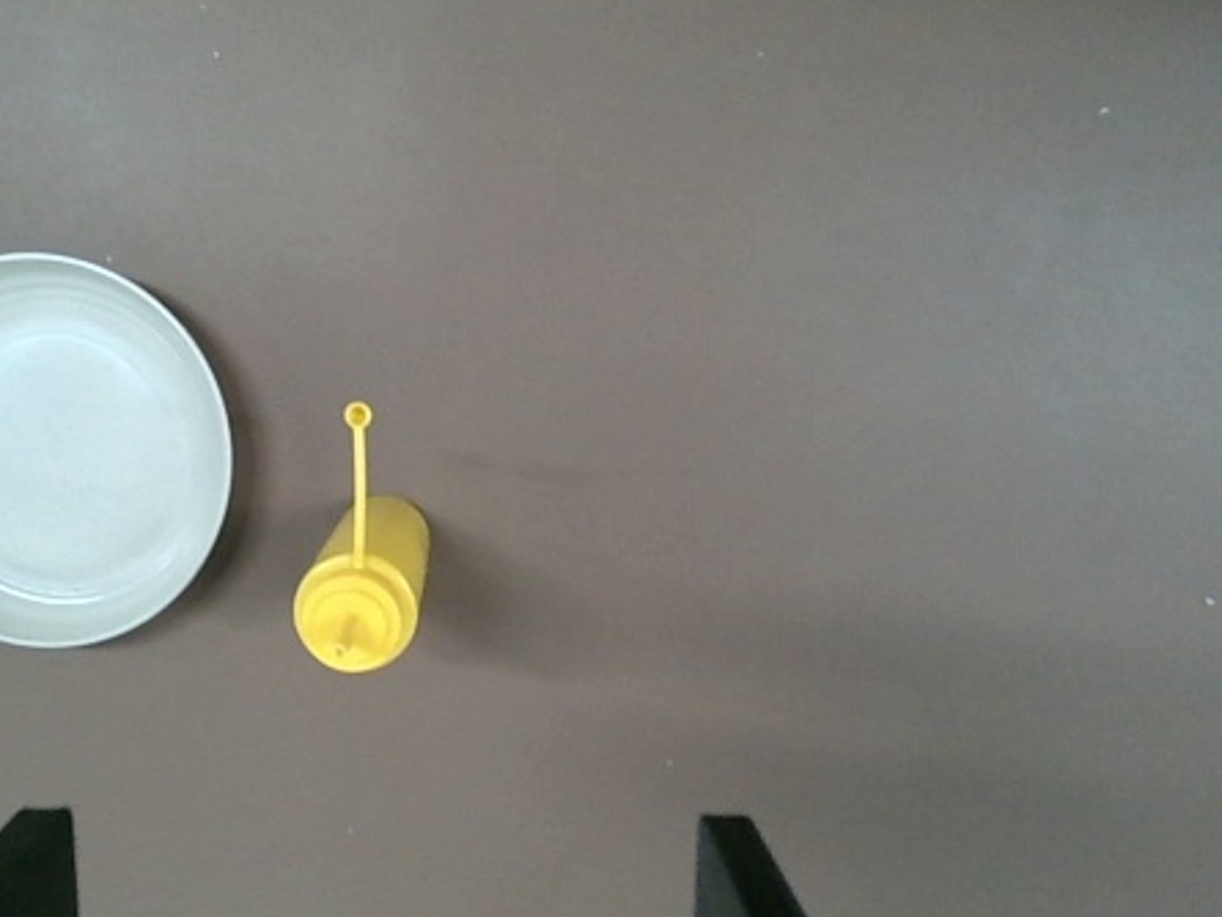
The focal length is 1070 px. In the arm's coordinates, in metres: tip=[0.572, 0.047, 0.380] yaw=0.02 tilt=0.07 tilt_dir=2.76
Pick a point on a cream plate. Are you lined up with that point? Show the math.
Cream plate: at (39, 446)
Going straight down, the gripper lands at: (486, 502)
Error right in the image ≈ -0.230 m
Error up in the image ≈ 0.031 m
Image right, in the arm's axes = (cos(yaw), sin(yaw)) = (cos(0.02), sin(0.02)) = (1.000, 0.020)
Image up, in the arm's axes = (-sin(yaw), cos(yaw)) = (-0.020, 1.000)
Move = error right * image right + error up * image up = -0.230 * (1.000, 0.020) + 0.031 * (-0.020, 1.000) = (-0.231, 0.026) m
New position = tip + move = (0.572, 0.047) + (-0.231, 0.026) = (0.341, 0.073) m
Distance to move = sqrt((-0.231)^2 + 0.026^2) = 0.232 m
Lined up (within 0.02 m)? 0.232 >= 0.02, so no
